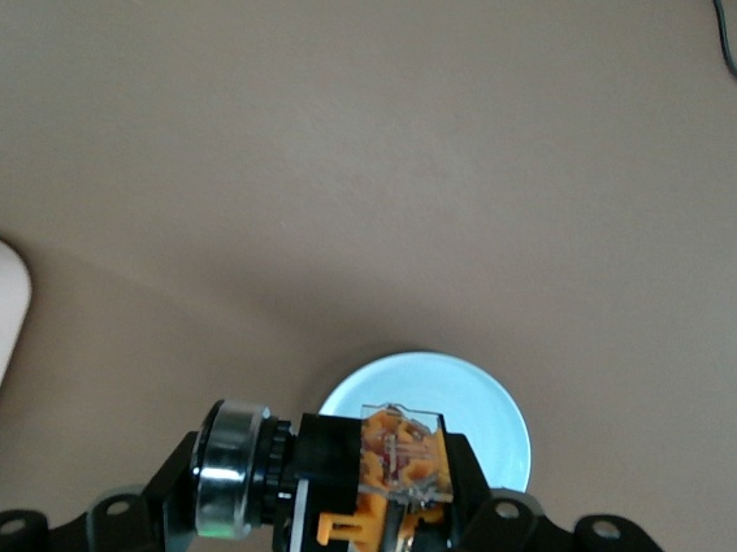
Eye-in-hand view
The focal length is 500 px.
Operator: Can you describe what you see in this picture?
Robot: A plain beige-grey surface with a round pale object near the bottom, partly hidden behind black gripper parts and a black and orange component with a clear cover, plus a white rounded edge at the left and a dark cable at the top right.
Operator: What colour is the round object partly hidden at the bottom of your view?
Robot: Light blue
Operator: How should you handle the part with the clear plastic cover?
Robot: Hold it gently by its solid sides and avoid squeezing the clear cover, which might crack.
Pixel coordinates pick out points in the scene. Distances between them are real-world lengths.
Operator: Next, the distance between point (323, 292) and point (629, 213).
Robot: It's about 10.4 inches.
